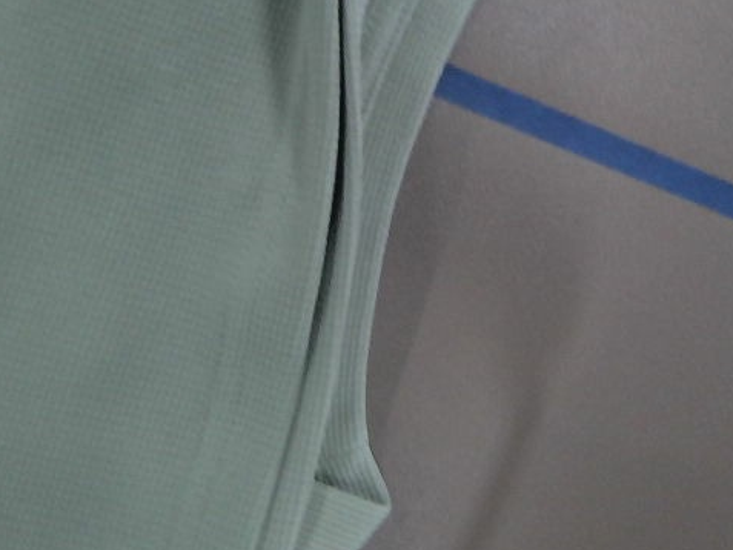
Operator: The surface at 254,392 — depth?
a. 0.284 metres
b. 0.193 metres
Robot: b
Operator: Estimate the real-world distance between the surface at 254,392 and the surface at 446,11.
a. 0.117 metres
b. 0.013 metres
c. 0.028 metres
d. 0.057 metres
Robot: a
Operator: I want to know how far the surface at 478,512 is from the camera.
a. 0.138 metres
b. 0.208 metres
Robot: b
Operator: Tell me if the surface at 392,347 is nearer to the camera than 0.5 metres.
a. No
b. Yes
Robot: b
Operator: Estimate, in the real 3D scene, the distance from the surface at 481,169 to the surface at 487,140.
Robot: 0.009 metres
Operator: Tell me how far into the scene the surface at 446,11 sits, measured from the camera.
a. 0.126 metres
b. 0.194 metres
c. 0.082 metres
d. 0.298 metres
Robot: b
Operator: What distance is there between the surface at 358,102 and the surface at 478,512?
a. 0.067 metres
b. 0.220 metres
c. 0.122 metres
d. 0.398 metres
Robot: c
